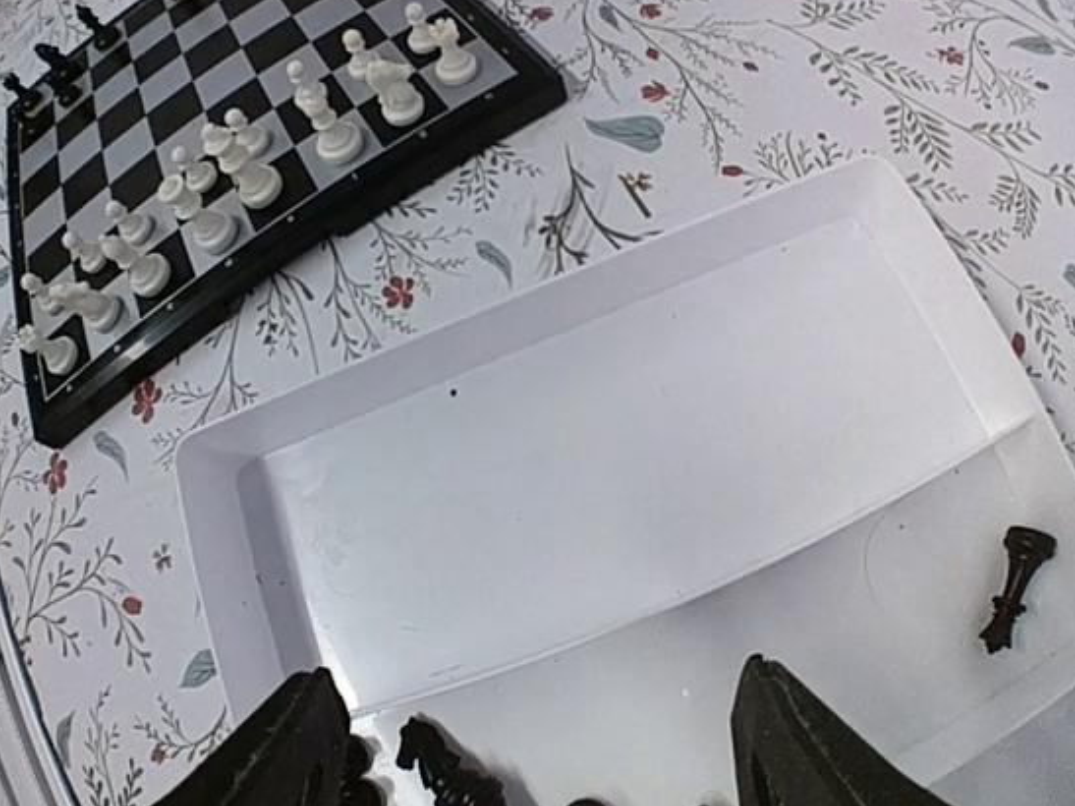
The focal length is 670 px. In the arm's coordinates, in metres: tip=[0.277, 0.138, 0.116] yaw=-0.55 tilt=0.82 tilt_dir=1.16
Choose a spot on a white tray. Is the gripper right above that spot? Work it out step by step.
White tray: pixel (537, 521)
Where the gripper would land: (587, 656)
Offset right in the image ≈ -0.015 m
Offset up in the image ≈ 0.044 m
Image right, in the arm's axes = (cos(yaw), sin(yaw)) = (cos(-0.55), sin(-0.55)) = (0.853, -0.523)
Image up, in the arm's axes = (-sin(yaw), cos(yaw)) = (0.523, 0.853)
Move = offset right · image right + offset up · image up = -0.015 · (0.853, -0.523) + 0.044 · (0.523, 0.853) = (0.010, 0.045) m
Target = tip + move = (0.277, 0.138) + (0.010, 0.045) = (0.287, 0.183) m
Distance to move = √(0.010² + 0.045²) = 0.046 m
Lined up (within 0.02 m)? 0.046 ≥ 0.02, so no
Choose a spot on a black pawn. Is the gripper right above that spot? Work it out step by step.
Black pawn: pixel (1030, 547)
Where the gripper would land: (587, 656)
Offset right in the image ≈ 0.145 m
Offset up in the image ≈ 0.016 m
Image right, in the arm's axes = (cos(yaw), sin(yaw)) = (cos(-0.55), sin(-0.55)) = (0.853, -0.523)
Image up, in the arm's axes = (-sin(yaw), cos(yaw)) = (0.523, 0.853)
Move = offset right · image right + offset up · image up = 0.145 · (0.853, -0.523) + 0.016 · (0.523, 0.853) = (0.132, -0.062) m
Target = tip + move = (0.277, 0.138) + (0.132, -0.062) = (0.409, 0.076) m
Distance to move = √(0.132² + (-0.062)²) = 0.146 m
Lined up (within 0.02 m)? 0.146 ≥ 0.02, so no
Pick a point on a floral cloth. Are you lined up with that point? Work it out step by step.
Floral cloth: pixel (747, 40)
Where the gripper would land: (587, 656)
Offset right in the image ≈ 0.089 m
Offset up in the image ≈ 0.249 m
Image right, in the arm's axes = (cos(yaw), sin(yaw)) = (cos(-0.55), sin(-0.55)) = (0.853, -0.523)
Image up, in the arm's axes = (-sin(yaw), cos(yaw)) = (0.523, 0.853)
Move = offset right · image right + offset up · image up = 0.089 · (0.853, -0.523) + 0.249 · (0.523, 0.853) = (0.206, 0.166) m
Target = tip + move = (0.277, 0.138) + (0.206, 0.166) = (0.483, 0.304) m
Distance to move = √(0.206² + 0.166²) = 0.265 m
Lined up (within 0.02 m)? 0.265 ≥ 0.02, so no
